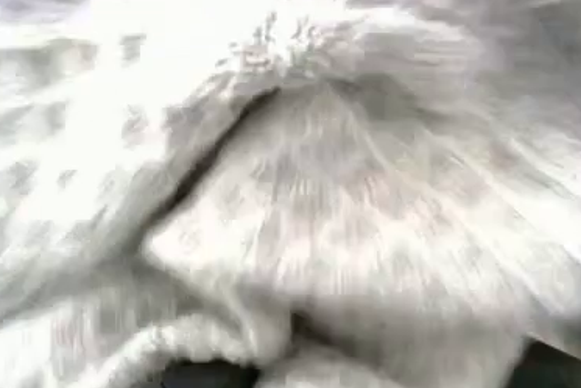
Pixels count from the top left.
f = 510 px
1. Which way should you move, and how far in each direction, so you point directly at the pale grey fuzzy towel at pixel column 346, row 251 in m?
0.006 metres to the left / 0.029 metres up
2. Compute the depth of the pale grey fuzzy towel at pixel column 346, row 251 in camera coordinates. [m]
approx. 0.078 metres
